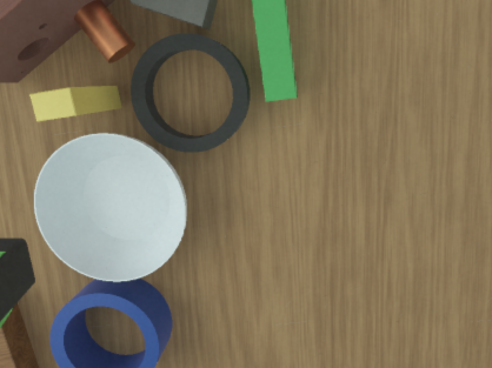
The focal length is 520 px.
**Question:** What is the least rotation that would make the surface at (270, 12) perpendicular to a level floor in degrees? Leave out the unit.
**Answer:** 90

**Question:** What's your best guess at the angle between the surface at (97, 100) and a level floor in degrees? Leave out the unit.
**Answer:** 90

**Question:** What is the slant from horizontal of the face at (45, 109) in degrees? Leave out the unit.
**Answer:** 0

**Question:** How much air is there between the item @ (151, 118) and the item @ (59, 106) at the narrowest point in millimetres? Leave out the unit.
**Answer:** 18

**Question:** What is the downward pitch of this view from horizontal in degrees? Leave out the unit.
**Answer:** 77

